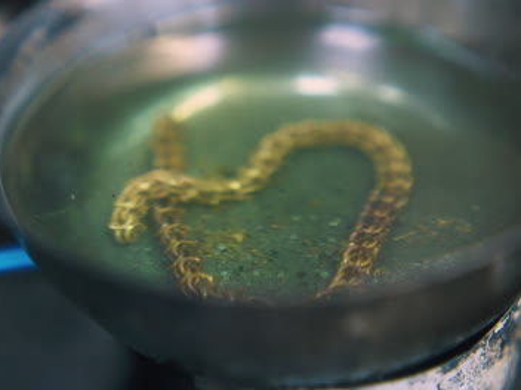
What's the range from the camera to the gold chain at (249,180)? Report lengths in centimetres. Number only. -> 23.6
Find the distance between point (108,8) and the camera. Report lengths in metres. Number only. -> 0.266
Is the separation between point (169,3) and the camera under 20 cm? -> no
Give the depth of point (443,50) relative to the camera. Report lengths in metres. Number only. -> 0.275
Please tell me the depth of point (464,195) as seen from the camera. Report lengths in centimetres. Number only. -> 22.7
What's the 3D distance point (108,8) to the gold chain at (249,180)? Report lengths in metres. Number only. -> 0.062
